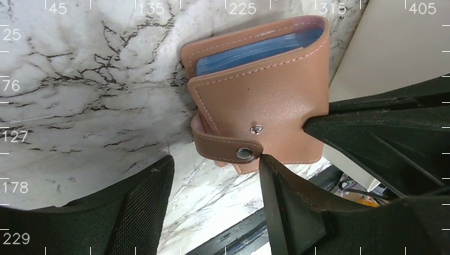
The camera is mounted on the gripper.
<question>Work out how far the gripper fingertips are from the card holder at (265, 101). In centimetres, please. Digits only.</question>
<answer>5.0</answer>
